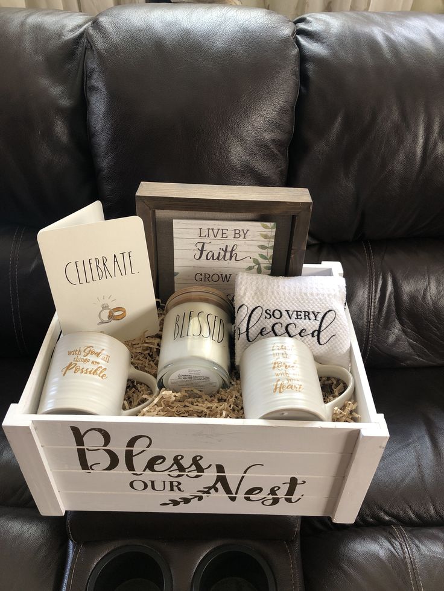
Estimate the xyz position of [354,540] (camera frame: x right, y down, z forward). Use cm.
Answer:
(24, 45, 87)

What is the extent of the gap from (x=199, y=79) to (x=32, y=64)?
36 cm

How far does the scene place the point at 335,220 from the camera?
1.11m

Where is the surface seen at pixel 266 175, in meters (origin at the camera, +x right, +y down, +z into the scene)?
(0.10, -0.26, 1.03)

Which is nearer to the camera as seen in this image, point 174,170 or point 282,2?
point 174,170

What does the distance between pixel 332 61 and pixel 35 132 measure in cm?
65

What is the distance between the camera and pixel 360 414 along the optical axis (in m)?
0.68

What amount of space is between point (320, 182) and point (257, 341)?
1.61 feet

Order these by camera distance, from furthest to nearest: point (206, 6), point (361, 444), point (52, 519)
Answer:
point (206, 6), point (52, 519), point (361, 444)

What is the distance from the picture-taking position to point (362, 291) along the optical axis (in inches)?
45.1

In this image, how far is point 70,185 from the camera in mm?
1070

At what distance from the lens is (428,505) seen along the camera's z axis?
0.91 m

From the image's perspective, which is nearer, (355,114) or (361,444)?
(361,444)

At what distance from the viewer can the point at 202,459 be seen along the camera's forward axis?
661 mm

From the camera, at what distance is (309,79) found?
1023 mm

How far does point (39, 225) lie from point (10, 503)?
61cm

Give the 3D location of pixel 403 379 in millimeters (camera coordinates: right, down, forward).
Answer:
(444, 206, 1166)

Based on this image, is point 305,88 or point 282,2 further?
point 282,2

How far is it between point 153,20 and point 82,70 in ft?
0.60

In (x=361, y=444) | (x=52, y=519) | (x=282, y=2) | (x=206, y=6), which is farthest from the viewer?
(x=282, y=2)

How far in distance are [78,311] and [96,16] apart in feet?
2.39

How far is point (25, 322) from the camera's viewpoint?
3.71 feet

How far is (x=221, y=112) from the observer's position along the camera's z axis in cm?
98
